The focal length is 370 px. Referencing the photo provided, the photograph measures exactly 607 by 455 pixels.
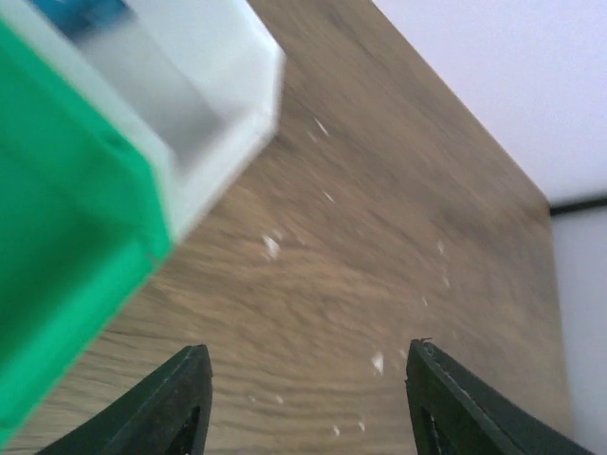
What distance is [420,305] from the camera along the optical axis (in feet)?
1.404

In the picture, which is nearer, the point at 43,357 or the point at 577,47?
the point at 43,357

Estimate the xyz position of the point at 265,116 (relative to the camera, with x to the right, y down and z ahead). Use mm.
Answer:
(-29, -79, 257)

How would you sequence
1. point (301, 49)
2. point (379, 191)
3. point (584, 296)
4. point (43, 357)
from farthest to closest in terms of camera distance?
point (584, 296), point (379, 191), point (301, 49), point (43, 357)

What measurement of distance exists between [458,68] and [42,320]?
0.612 metres

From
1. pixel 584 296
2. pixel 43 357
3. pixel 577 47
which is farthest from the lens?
pixel 584 296

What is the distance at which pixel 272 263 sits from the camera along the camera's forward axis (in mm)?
294

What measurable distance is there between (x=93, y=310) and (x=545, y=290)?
0.833 m

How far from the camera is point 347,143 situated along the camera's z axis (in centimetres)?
39.0

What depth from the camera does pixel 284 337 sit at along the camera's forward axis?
288 mm

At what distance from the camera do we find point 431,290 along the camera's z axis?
44.9 centimetres

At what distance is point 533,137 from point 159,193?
28.94 inches

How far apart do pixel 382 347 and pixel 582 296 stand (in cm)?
69.5

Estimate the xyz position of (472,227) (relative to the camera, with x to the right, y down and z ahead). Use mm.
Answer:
(252, -4, 564)

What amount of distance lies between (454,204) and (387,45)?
238mm

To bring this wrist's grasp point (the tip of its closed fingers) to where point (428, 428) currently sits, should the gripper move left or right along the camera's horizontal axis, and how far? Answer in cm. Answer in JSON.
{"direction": "right", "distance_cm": 2.6}

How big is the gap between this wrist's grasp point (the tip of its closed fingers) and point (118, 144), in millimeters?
119

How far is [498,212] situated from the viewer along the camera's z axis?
652mm

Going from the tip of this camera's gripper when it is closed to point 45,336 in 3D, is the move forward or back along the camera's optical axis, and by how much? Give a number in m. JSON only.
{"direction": "forward", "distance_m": 0.055}

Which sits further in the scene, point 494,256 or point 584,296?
point 584,296

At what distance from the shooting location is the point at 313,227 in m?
0.333

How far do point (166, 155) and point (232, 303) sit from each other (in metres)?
0.131

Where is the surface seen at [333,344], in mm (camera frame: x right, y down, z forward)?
(23, 99, 323)

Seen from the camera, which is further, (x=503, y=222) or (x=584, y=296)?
(x=584, y=296)

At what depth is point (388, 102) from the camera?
0.464 meters

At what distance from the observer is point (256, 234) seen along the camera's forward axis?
0.289 m

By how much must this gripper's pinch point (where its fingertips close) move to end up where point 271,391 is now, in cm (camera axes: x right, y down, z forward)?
(-2.7, 8.3, 17.7)
